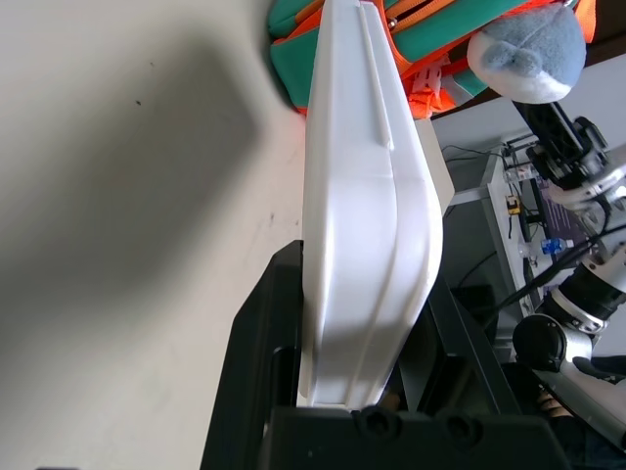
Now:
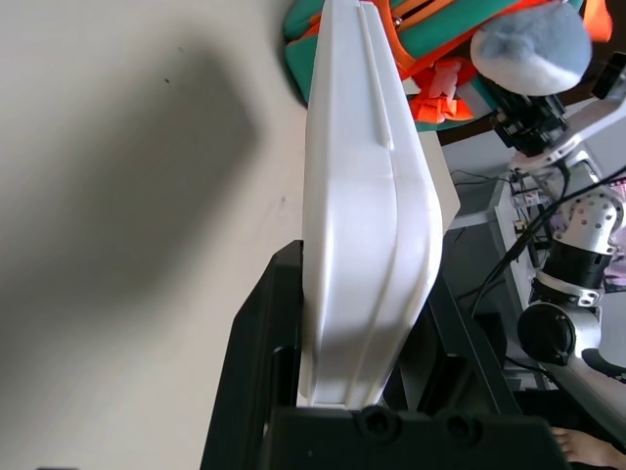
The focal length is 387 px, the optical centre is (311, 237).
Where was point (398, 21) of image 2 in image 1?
[393, 22]
